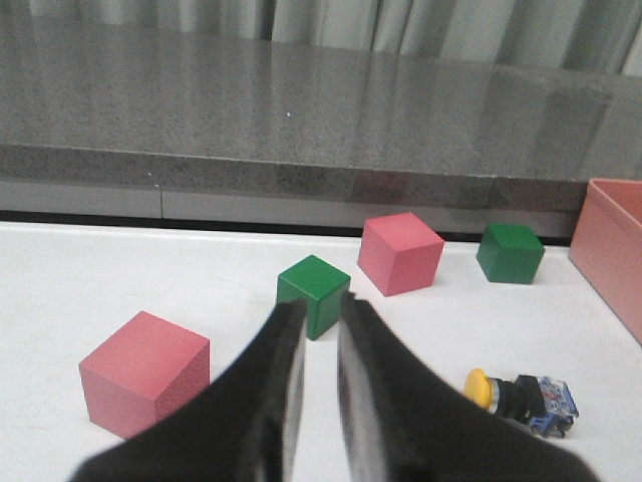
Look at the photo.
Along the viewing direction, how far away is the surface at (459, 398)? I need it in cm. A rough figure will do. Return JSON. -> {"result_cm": 8}
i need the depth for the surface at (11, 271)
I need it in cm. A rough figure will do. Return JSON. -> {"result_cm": 48}
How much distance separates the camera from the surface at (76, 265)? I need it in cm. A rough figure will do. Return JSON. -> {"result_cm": 50}
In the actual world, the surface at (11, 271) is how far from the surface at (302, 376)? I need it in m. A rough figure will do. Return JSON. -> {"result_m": 0.48}
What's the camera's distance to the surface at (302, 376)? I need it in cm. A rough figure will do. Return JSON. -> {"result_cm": 11}
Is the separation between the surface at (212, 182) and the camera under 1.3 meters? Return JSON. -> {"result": true}
